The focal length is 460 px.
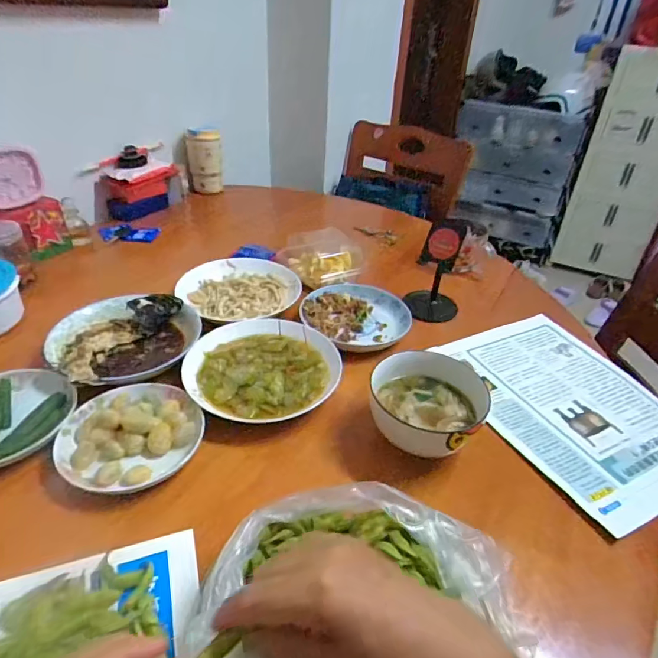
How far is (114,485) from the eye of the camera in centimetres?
47.4

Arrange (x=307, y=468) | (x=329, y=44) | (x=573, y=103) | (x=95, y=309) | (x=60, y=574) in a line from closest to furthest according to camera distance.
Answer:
1. (x=60, y=574)
2. (x=307, y=468)
3. (x=95, y=309)
4. (x=329, y=44)
5. (x=573, y=103)

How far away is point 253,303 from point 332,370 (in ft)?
0.714

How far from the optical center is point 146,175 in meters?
1.074

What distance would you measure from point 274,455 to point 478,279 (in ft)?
1.924

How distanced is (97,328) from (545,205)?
2509 millimetres

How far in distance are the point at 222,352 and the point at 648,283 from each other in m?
0.799

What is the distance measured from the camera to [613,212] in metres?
2.353

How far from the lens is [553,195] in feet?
8.114

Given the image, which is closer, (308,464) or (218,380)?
(308,464)

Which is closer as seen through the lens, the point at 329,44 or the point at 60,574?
the point at 60,574

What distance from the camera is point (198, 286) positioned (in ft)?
2.607

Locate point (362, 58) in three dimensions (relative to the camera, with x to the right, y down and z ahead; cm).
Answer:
(10.9, -86.7, 146.6)

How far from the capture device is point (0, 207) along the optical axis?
0.838 metres

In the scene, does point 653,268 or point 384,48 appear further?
point 384,48

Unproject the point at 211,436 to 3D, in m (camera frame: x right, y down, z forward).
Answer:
(-0.142, 0.131, 0.554)

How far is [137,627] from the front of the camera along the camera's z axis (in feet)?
1.165

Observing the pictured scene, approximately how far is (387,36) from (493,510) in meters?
1.592

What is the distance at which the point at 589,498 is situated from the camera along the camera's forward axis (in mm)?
509

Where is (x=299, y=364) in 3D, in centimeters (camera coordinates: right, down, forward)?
(-4.2, 4.9, 64.3)

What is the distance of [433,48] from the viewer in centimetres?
193.3

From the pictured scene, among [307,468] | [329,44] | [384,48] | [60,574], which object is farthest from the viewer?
[384,48]

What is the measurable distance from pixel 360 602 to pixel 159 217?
1165 millimetres
